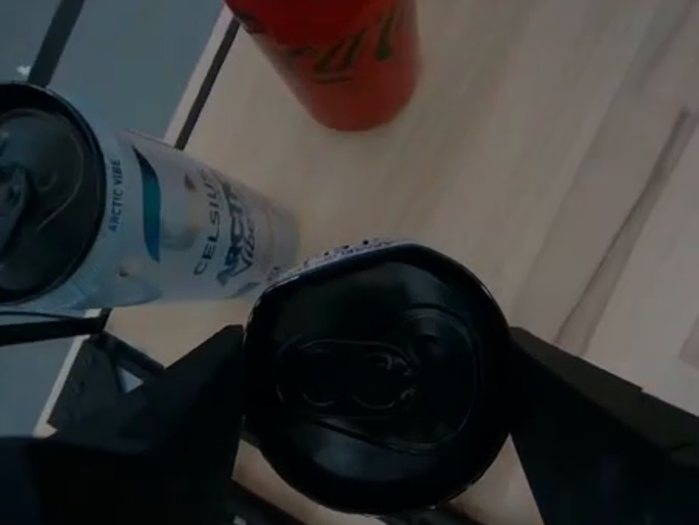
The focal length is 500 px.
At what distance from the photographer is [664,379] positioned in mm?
270

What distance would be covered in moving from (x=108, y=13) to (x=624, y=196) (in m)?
1.445

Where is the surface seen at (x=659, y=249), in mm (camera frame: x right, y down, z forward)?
(169, -7, 273)

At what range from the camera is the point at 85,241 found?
114mm

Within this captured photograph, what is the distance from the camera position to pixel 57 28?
52.74 inches

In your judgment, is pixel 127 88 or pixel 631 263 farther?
pixel 127 88

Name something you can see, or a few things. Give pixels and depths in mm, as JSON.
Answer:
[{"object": "black lid", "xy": [374, 371], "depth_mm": 99}]

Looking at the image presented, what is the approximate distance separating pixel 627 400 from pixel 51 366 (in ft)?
4.930

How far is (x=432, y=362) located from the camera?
99 mm

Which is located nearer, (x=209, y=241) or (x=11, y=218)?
(x=11, y=218)

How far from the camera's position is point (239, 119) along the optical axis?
0.274 meters

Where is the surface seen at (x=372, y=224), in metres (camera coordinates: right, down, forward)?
(0.012, -0.019, 0.258)

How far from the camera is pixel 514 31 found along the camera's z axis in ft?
0.817

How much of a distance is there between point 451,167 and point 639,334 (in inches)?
5.49

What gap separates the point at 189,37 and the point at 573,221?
1243 mm

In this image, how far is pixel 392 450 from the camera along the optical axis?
0.325ft

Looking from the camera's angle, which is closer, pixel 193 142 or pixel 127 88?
pixel 193 142

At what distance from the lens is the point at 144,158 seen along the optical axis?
130mm
